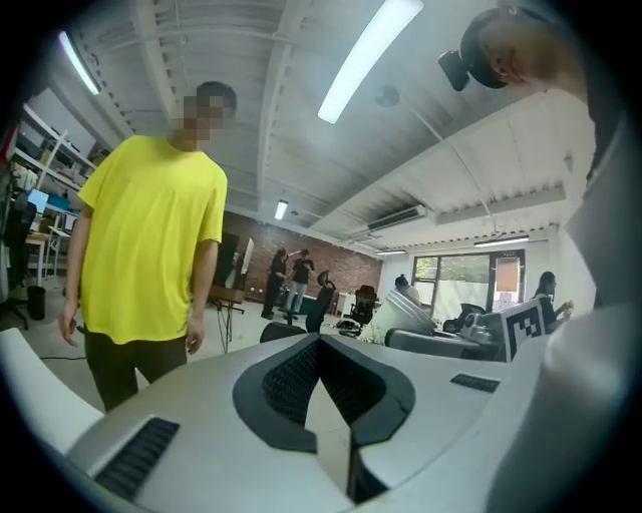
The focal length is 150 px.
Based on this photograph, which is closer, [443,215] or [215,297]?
[215,297]

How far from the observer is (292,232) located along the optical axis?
4642 millimetres

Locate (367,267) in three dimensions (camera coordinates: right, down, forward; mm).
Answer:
(1790, 452, 5551)

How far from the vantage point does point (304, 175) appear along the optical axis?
2556 millimetres

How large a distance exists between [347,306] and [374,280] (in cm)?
162.9

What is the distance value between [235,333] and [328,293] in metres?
1.703

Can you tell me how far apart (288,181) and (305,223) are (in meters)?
1.881

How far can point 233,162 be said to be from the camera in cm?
241.7

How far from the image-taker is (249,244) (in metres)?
3.307

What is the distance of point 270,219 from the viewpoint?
14.524 ft

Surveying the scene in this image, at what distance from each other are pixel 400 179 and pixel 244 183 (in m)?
3.265

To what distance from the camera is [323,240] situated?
4995 millimetres

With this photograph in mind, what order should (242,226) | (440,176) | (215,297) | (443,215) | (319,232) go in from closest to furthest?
(215,297)
(440,176)
(443,215)
(242,226)
(319,232)

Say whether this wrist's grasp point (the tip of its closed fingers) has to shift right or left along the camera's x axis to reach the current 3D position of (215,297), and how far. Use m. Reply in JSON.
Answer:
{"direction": "left", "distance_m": 1.078}

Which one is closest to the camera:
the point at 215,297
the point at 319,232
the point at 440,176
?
the point at 215,297

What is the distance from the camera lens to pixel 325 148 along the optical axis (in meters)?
1.855

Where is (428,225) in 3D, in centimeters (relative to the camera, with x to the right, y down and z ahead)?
(223.5, -60.0, 270.6)

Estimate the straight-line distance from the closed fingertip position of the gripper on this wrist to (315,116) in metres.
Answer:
2.070

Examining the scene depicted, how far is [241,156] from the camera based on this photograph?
223.6 centimetres

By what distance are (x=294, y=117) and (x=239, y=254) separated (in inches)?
139.85

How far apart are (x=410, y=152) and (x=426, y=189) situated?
910mm

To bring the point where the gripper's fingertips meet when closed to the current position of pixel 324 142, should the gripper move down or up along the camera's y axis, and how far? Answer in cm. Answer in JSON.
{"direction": "up", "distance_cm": 154.9}

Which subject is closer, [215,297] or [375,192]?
[215,297]

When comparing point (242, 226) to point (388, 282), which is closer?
point (242, 226)

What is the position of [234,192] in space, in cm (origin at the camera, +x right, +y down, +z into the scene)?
(-226.2, -164.7, 353.9)

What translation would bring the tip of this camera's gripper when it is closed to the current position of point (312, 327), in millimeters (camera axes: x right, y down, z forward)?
(-82, 662, 1308)

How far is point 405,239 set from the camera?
14.663ft
